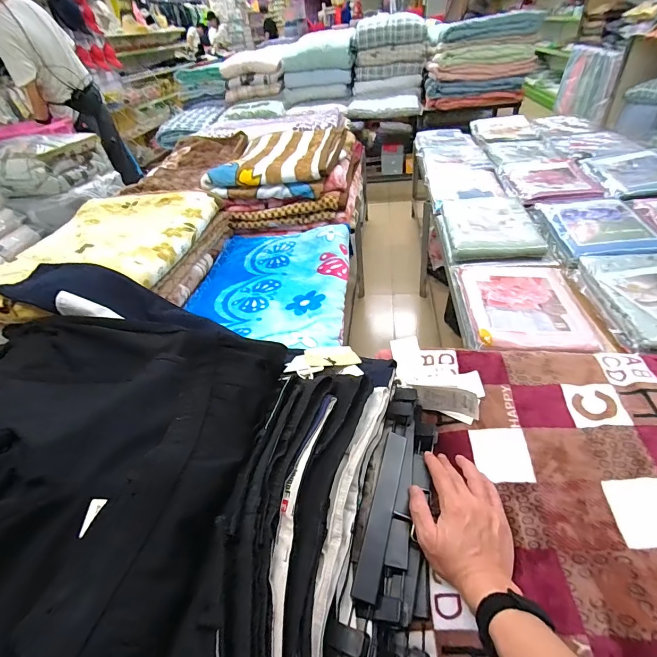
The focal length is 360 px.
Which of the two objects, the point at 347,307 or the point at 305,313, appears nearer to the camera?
the point at 305,313

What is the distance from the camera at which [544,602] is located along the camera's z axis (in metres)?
0.41

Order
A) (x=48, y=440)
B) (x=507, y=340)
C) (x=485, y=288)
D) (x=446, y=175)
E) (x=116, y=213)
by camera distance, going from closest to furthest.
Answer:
(x=48, y=440) → (x=507, y=340) → (x=485, y=288) → (x=116, y=213) → (x=446, y=175)

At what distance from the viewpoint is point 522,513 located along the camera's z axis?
471mm

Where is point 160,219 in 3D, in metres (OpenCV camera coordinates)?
(-0.571, -0.372, 1.230)

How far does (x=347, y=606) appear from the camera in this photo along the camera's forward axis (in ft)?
1.33

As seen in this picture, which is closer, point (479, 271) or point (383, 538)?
point (383, 538)

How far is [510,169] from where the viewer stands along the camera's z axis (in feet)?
5.65

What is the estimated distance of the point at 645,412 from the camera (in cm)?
53.8

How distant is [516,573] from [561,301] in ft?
2.34

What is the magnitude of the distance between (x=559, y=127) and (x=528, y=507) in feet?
8.54

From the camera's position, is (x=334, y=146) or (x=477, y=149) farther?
(x=477, y=149)

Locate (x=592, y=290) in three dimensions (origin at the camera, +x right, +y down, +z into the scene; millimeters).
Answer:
(737, -106, 1007)

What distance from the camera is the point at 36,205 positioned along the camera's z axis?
6.405 ft

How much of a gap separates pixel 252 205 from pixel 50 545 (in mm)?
1205

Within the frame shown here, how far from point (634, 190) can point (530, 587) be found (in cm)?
158.3

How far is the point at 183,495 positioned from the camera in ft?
1.44

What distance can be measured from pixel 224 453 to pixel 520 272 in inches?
37.49

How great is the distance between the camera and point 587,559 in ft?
1.39

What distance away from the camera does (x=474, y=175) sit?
5.661 feet

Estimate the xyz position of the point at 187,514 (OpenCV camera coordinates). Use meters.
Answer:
(-0.169, 0.223, 0.434)

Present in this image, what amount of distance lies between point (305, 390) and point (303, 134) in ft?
5.41

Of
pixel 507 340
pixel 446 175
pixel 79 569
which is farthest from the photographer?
pixel 446 175
